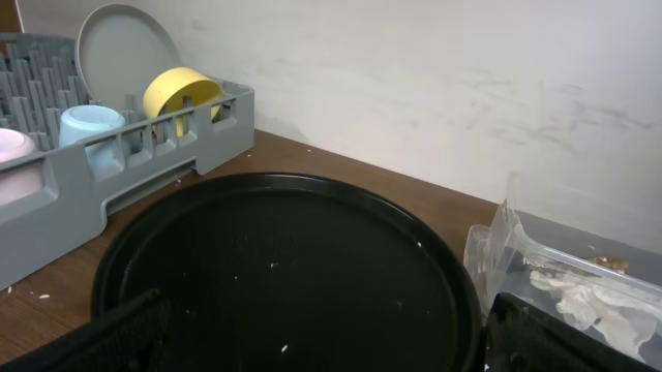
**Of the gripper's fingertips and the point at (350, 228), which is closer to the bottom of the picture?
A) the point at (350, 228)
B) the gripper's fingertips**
B) the gripper's fingertips

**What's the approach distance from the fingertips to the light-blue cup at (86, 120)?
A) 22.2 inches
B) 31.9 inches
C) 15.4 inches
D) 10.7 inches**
D) 10.7 inches

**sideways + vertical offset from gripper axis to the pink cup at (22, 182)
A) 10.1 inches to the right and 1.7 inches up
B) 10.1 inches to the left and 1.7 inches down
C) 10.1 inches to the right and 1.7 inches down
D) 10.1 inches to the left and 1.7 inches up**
B) 10.1 inches to the left and 1.7 inches down

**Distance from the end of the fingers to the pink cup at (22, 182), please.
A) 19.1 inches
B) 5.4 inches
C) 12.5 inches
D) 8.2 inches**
C) 12.5 inches

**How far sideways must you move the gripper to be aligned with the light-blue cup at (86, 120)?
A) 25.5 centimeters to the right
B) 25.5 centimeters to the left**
B) 25.5 centimeters to the left

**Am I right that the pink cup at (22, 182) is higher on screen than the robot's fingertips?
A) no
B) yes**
B) yes

